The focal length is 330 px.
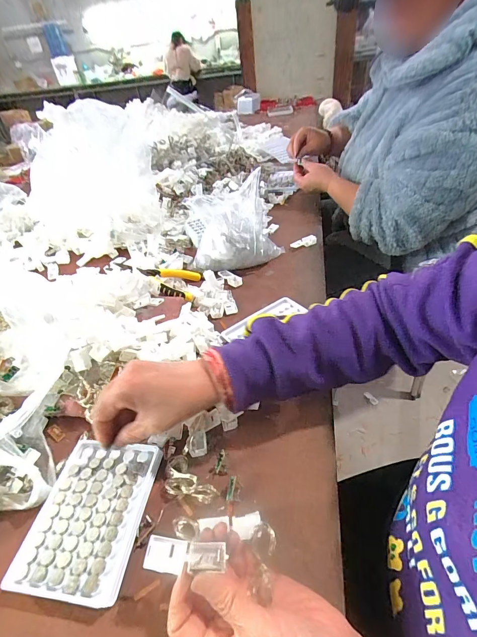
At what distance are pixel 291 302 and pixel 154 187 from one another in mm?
552

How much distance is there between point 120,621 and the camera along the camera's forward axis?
260mm

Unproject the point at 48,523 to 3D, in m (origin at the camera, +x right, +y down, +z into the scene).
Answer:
(-0.173, 0.186, 0.298)

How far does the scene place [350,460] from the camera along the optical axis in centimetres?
104.8

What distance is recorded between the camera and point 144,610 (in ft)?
0.863

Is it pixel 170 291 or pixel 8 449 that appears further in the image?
pixel 170 291

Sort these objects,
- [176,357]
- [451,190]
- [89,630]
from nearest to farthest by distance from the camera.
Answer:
[89,630] < [176,357] < [451,190]

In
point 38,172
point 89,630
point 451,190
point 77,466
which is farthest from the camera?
point 38,172

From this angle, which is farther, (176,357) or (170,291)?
(170,291)

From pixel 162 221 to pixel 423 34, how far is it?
66.5 cm

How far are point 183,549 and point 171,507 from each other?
92mm

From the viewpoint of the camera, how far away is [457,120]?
0.546 m

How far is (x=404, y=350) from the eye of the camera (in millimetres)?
326

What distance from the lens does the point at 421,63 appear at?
0.550m

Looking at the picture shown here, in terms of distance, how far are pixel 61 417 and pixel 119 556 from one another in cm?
19.5

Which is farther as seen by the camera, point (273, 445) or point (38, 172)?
point (38, 172)

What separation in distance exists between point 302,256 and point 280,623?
21.54 inches

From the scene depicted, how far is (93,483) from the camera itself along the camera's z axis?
32.2cm

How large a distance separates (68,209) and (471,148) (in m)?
0.836

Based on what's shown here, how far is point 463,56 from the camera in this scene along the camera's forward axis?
21.06 inches

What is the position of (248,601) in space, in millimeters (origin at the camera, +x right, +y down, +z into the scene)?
(7, 186, 216)

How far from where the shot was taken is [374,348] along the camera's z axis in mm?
326

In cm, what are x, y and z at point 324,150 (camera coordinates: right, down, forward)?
(23.5, -45.7, 89.4)
